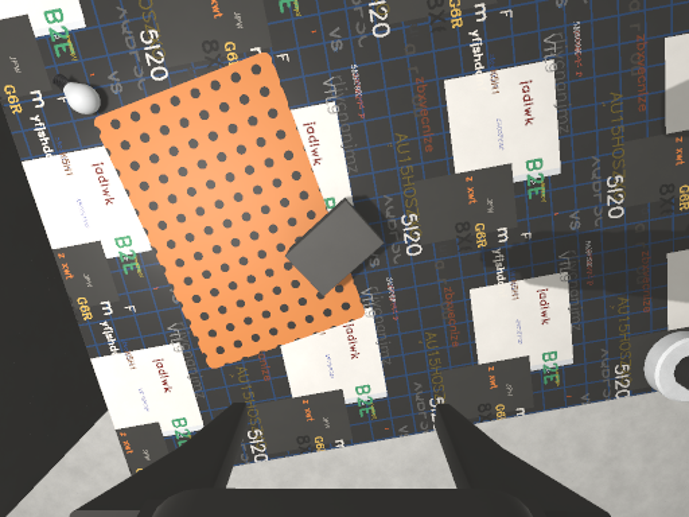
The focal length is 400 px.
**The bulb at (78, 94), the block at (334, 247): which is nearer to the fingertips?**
the block

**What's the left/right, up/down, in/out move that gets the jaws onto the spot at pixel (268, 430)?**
Should be 9.5 cm to the left, 25.4 cm down and 33.4 cm forward.

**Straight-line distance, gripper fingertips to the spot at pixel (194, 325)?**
approx 39.5 cm

